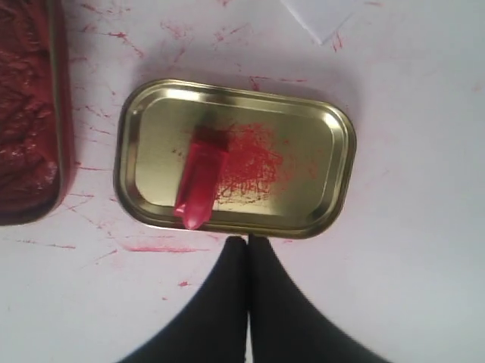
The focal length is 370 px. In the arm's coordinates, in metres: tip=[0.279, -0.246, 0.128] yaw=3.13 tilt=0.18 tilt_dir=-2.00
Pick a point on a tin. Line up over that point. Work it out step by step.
Tin: at (283, 183)
Where the gripper would land: (230, 182)
Offset right in the image ≈ 0.033 m
Offset up in the image ≈ -0.002 m
Image right, in the arm's axes = (cos(yaw), sin(yaw)) = (cos(3.13), sin(3.13)) = (-1.000, 0.012)
Image up, in the arm's axes = (-sin(yaw), cos(yaw)) = (-0.012, -1.000)
Move = offset right × image right + offset up × image up = 0.033 × (-1.000, 0.012) + (-0.002) × (-0.012, -1.000) = (-0.033, 0.002) m
Goal = tip + move = (0.279, -0.246) + (-0.033, 0.002) = (0.246, -0.244) m
Distance to move = √((-0.033)² + 0.002²) = 0.033 m
Lined up before the move (within 0.02 m)? 0.033 ≥ 0.02, so no
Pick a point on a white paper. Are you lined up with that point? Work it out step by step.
White paper: at (320, 17)
Where the gripper would land: (230, 182)
Offset right in the image ≈ 0.051 m
Offset up in the image ≈ 0.096 m
Image right, in the arm's axes = (cos(yaw), sin(yaw)) = (cos(3.13), sin(3.13)) = (-1.000, 0.012)
Image up, in the arm's axes = (-sin(yaw), cos(yaw)) = (-0.012, -1.000)
Move = offset right × image right + offset up × image up = 0.051 × (-1.000, 0.012) + 0.096 × (-0.012, -1.000) = (-0.052, -0.095) m
Goal = tip + move = (0.279, -0.246) + (-0.052, -0.095) = (0.227, -0.341) m
Distance to move = √((-0.052)² + (-0.095)²) = 0.108 m
Lined up (within 0.02 m)? 0.108 ≥ 0.02, so no
